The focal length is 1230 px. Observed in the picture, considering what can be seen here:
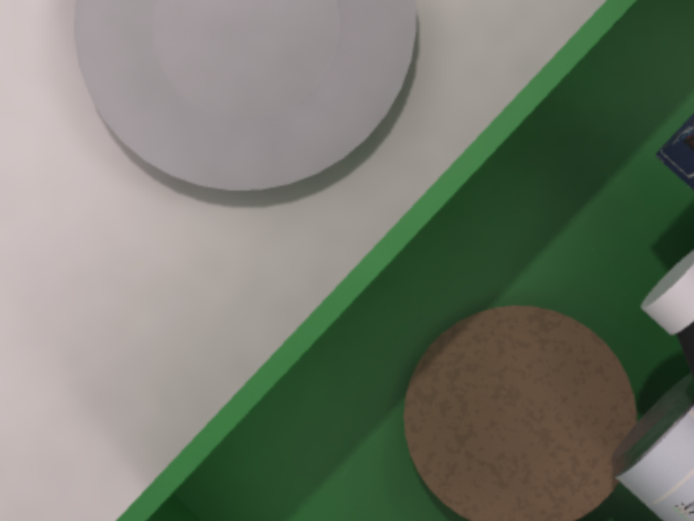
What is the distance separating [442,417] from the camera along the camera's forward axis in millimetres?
519

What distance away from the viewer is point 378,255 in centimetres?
41.8

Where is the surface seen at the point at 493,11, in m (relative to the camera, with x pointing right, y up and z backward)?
(0.064, 0.109, -0.542)

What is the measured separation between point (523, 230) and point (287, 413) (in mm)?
128

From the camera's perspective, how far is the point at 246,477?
0.53 metres

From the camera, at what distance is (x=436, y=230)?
535 millimetres

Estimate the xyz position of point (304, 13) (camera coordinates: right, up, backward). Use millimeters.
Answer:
(-19, 109, -538)

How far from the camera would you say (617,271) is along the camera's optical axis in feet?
1.75

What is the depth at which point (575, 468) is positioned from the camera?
502 mm

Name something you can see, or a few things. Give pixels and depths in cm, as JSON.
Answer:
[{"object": "plate", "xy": [244, 21], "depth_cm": 53.8}, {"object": "coaster", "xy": [518, 419], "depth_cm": 51.2}]

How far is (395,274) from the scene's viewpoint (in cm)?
53.4

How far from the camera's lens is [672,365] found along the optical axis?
53.2 centimetres
